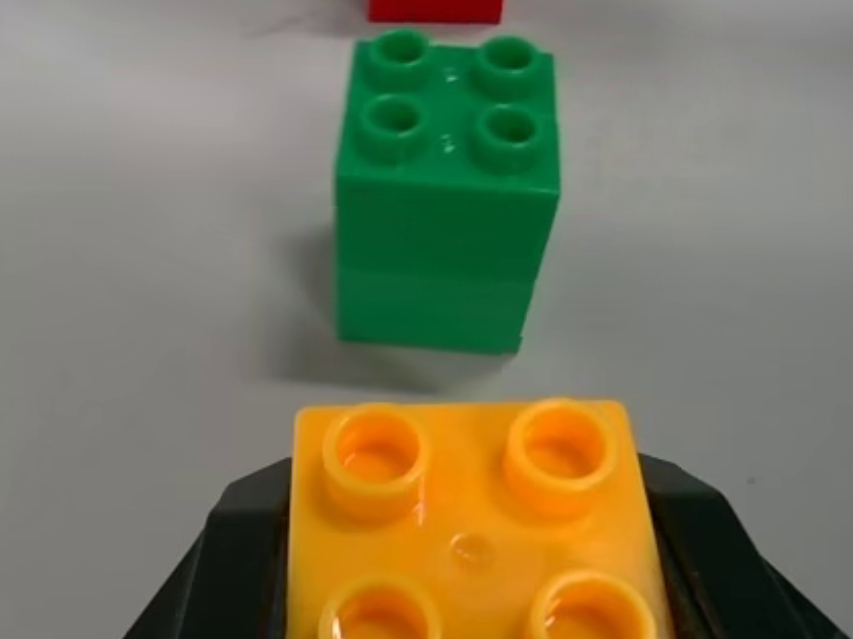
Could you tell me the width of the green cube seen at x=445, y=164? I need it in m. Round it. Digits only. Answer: 0.03
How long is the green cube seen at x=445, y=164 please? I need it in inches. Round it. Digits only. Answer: 2
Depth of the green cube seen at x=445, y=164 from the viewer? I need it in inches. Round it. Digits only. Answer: 4
